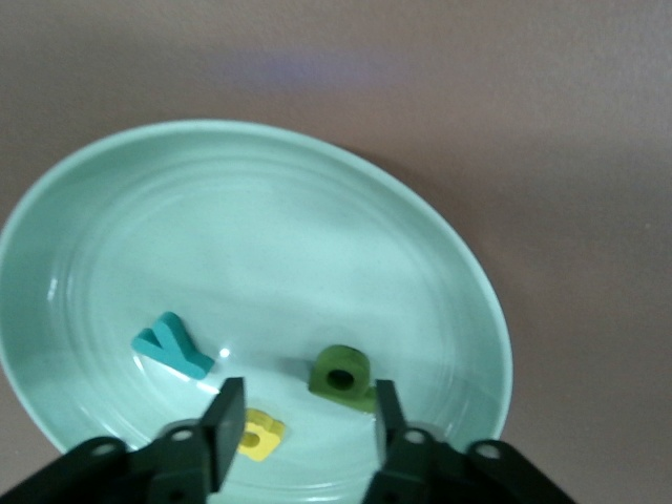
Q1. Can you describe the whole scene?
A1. A pale mint-green plate sits on a plain brownish surface, with a few small colourful pieces lying on it. One piece is teal and shaped like a letter Y, one is green with a hole, and one is yellow. Two black gripper fingers reach in from the bottom edge.

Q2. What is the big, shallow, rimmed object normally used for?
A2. It is a plate, normally used for serving or eating food.

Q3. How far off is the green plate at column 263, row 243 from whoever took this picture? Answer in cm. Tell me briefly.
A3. Around 15.3 cm.

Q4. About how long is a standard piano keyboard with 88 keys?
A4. About 1.2 metres

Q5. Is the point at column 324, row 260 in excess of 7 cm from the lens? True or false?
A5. true

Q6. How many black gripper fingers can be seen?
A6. Two

